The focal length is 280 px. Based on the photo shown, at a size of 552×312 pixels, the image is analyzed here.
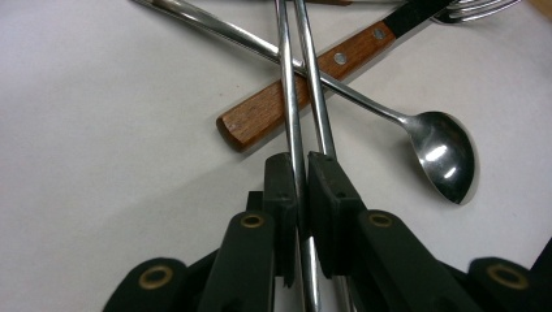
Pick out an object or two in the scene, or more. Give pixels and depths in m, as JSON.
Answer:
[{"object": "wooden-handled knife", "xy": [267, 111], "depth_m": 0.112}, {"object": "steel spoon", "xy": [441, 156], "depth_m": 0.120}]

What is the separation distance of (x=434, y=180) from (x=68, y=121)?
14.5 cm

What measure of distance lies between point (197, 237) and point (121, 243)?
25 mm

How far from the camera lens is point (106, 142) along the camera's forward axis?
0.104 metres

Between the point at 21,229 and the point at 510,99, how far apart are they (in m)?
0.233

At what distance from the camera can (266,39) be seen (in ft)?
0.433

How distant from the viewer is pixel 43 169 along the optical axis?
0.317 ft

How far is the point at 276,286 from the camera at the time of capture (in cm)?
8.7

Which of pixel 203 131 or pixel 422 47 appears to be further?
pixel 422 47

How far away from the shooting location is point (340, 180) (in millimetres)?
81

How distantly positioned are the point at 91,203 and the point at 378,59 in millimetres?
142

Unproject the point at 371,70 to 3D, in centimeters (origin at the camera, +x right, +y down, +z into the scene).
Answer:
(4.8, -4.3, 14.2)

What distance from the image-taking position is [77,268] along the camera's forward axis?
3.57 inches

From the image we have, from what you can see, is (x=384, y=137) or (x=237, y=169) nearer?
(x=237, y=169)

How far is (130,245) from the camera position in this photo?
0.096 meters

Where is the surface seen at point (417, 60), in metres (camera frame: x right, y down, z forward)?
(0.076, -0.052, 0.151)

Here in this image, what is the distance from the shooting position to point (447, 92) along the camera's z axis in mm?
149

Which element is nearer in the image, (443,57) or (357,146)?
(357,146)
